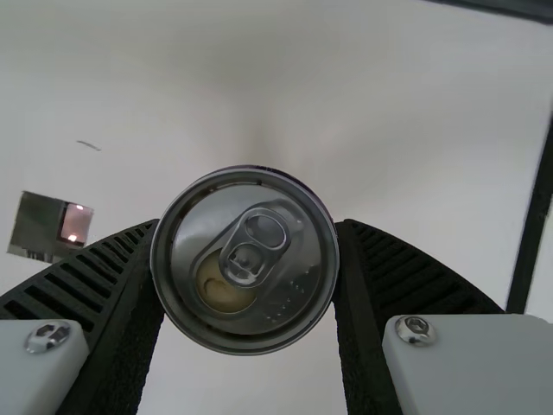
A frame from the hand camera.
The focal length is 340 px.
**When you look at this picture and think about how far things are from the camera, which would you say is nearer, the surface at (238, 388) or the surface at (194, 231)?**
surface at (194, 231)

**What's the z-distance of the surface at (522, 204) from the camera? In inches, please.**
11.8

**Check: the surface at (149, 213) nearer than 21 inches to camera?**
Yes.

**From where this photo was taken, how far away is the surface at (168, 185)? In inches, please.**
12.3

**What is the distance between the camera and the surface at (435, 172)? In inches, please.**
11.9

